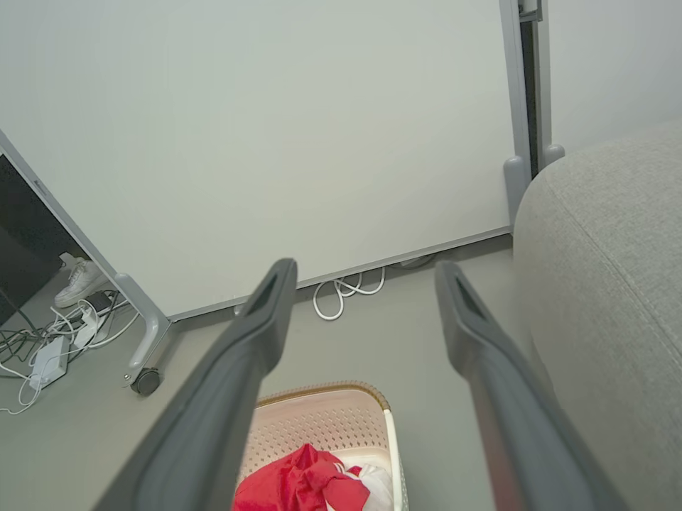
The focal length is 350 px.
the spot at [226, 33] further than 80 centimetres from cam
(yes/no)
No.
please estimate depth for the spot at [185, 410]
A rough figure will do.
About 6 centimetres.
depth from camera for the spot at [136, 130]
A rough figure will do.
About 69 centimetres.
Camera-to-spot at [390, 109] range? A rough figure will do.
About 64 centimetres.
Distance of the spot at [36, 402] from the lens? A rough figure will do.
About 101 centimetres.
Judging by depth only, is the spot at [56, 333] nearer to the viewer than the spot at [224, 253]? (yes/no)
No.
